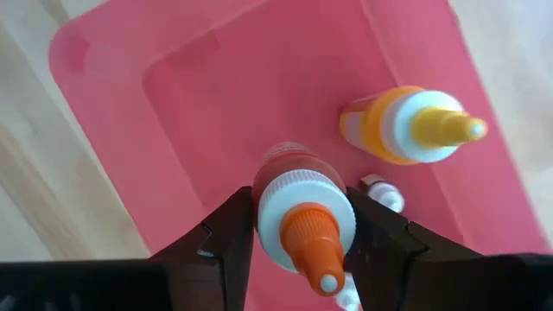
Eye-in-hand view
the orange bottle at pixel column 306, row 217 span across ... 0.038 m.
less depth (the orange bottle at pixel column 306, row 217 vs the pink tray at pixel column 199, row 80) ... The orange bottle.
